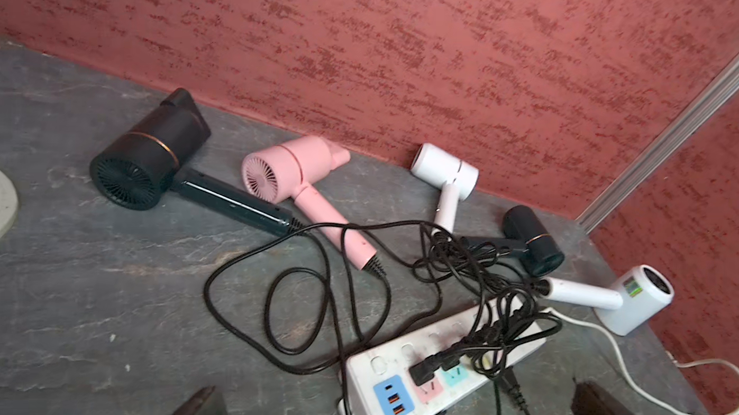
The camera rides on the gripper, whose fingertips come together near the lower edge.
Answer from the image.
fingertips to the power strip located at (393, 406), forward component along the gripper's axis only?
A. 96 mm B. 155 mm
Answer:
B
